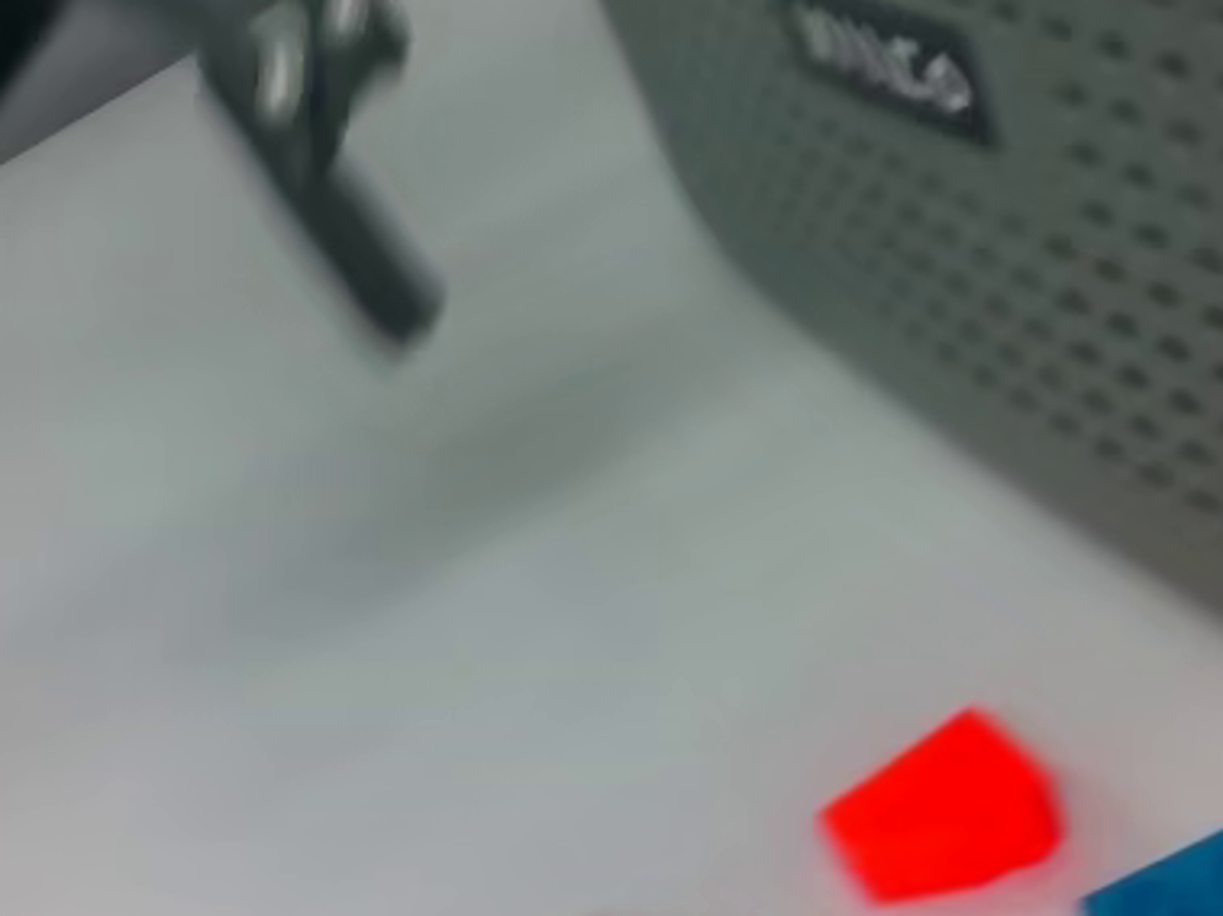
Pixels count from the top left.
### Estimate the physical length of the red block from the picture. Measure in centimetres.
3.4 cm

